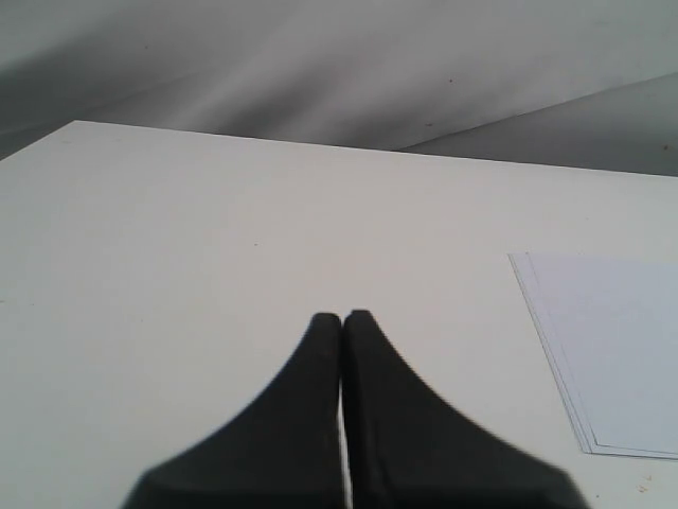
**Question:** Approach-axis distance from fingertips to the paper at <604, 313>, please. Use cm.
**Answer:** 27.3

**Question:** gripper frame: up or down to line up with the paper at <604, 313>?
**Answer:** down

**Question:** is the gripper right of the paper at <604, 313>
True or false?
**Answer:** False.

